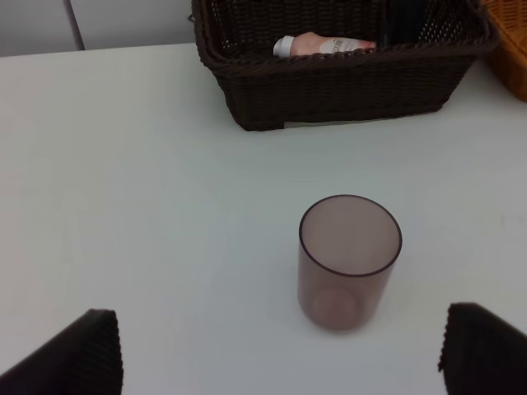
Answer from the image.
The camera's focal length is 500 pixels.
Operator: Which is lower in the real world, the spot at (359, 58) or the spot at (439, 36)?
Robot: The spot at (439, 36).
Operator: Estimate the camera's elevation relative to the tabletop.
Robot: Approx. 368 millimetres.
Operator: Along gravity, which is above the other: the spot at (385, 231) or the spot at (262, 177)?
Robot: The spot at (385, 231).
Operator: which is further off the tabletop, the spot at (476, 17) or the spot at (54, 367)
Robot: The spot at (54, 367).
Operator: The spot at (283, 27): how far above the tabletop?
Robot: Approx. 27 millimetres.
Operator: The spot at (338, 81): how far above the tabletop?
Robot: Approx. 69 millimetres.
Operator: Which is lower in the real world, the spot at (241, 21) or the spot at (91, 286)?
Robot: The spot at (91, 286).
